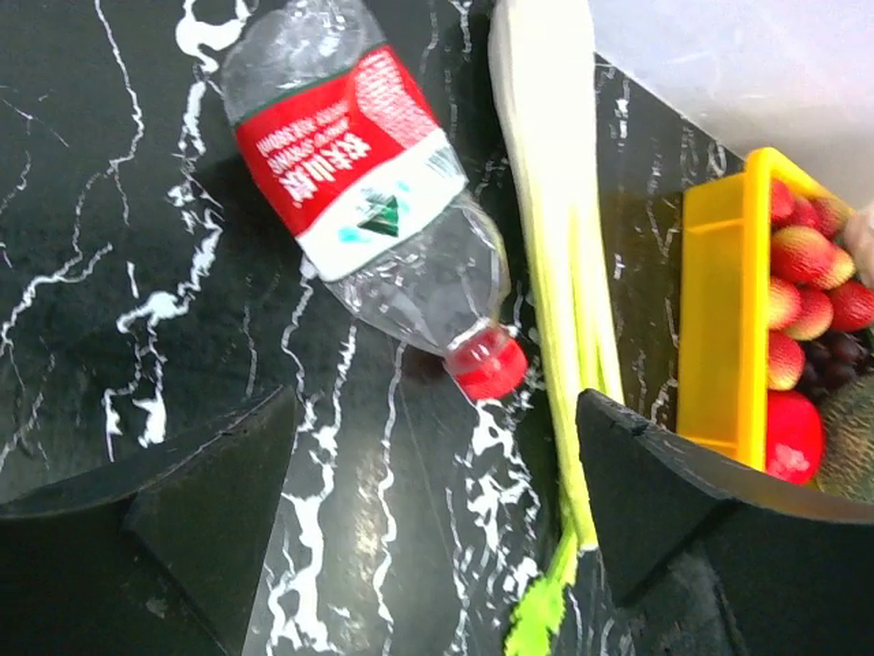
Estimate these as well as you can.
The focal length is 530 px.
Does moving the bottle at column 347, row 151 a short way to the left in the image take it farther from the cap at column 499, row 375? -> yes
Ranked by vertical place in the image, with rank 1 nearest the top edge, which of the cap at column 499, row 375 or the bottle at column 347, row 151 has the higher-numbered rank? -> the cap
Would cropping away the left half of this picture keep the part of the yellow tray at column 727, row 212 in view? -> yes
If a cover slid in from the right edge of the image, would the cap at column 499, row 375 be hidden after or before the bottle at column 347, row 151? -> before
